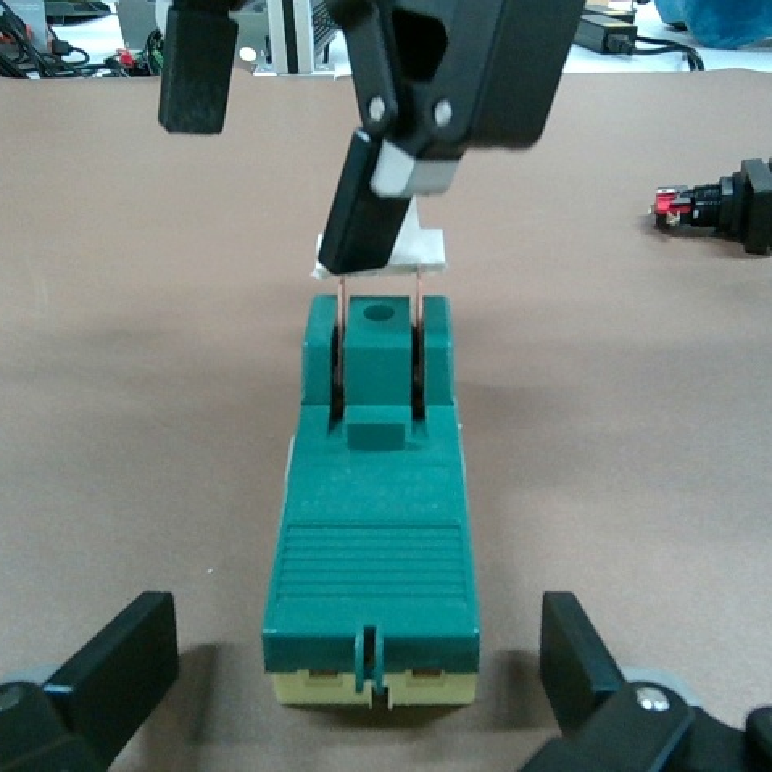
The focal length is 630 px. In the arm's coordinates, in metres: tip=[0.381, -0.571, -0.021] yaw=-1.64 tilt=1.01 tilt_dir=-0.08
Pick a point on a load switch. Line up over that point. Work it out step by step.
Load switch: at (369, 531)
Where the gripper would land: (355, 628)
Gap right in the image ≈ 0.004 m
Gap up in the image ≈ -0.003 m
Image right, in the arm's axes = (cos(yaw), sin(yaw)) = (cos(-1.64), sin(-1.64)) = (-0.069, -0.998)
Image up, in the arm's axes = (-sin(yaw), cos(yaw)) = (0.998, -0.069)
Move = gap right × image right + gap up × image up = 0.004 × (-0.069, -0.998) + (-0.003) × (0.998, -0.069) = (-0.003, -0.004) m
Target = tip + move = (0.381, -0.571) + (-0.003, -0.004) = (0.378, -0.575) m
Length of the move = √((-0.003)² + (-0.004)²) = 0.005 m
Already lined up (within 0.02 m)? 0.005 < 0.02, so yes
